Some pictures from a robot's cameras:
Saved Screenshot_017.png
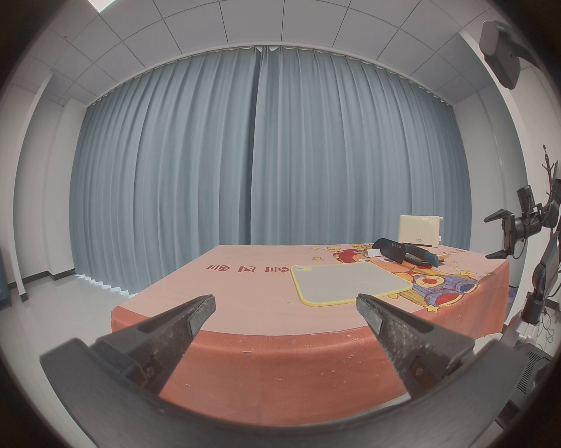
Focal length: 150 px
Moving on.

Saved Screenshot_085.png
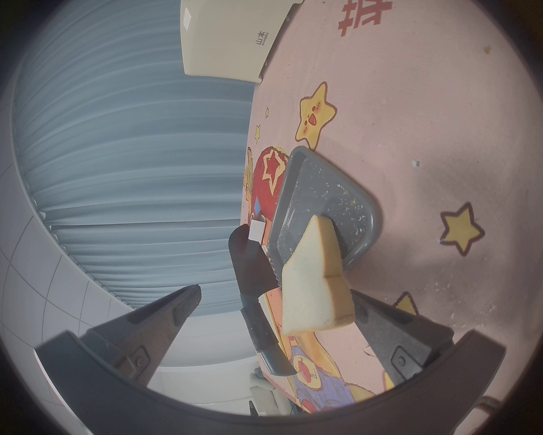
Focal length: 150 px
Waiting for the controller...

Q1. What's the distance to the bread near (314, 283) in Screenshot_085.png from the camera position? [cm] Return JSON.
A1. {"answer_cm": 8.6}

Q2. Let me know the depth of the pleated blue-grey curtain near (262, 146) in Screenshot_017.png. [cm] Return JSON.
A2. {"answer_cm": 114.4}

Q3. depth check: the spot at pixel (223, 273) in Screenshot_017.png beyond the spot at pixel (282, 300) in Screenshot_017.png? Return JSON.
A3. {"answer": true}

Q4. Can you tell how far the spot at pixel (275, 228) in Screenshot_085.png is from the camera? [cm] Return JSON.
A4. {"answer_cm": 19.5}

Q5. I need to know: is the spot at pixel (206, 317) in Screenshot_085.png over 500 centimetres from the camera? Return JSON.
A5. {"answer": false}

